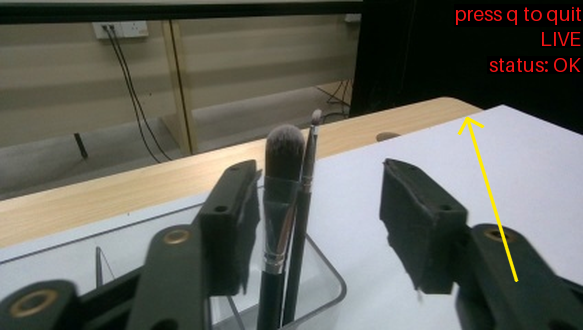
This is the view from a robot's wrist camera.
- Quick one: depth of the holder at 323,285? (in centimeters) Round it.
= 13
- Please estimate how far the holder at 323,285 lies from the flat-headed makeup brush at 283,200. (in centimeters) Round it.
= 4
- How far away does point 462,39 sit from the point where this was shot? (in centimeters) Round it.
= 107
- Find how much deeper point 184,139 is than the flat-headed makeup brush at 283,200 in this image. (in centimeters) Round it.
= 134
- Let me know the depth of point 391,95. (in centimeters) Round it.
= 146
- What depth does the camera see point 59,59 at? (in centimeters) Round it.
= 101
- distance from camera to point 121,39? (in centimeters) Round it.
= 108
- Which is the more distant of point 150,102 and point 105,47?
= point 150,102
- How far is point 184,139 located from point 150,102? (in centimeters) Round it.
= 26
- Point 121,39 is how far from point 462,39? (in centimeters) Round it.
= 124
